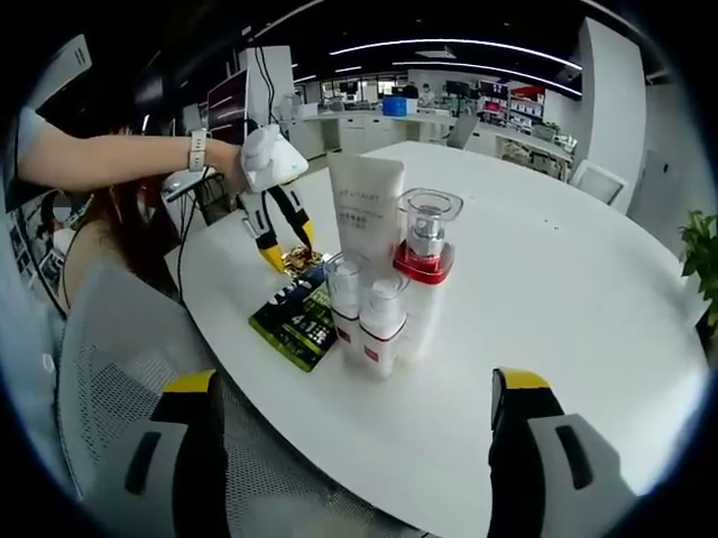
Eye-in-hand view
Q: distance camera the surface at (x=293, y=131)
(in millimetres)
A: The camera sees the surface at (x=293, y=131) at a depth of 3082 millimetres.
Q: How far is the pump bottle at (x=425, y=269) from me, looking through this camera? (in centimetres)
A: The pump bottle at (x=425, y=269) sits 14.5 centimetres from the camera.
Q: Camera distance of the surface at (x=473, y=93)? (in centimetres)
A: The distance from the camera to the surface at (x=473, y=93) is 337.1 centimetres.
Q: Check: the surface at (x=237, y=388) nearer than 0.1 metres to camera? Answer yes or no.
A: No.
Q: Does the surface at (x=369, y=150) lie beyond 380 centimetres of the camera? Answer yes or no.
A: No.
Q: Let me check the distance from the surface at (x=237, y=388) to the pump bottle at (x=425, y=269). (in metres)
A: From the surface at (x=237, y=388) to the pump bottle at (x=425, y=269) it is 0.221 metres.
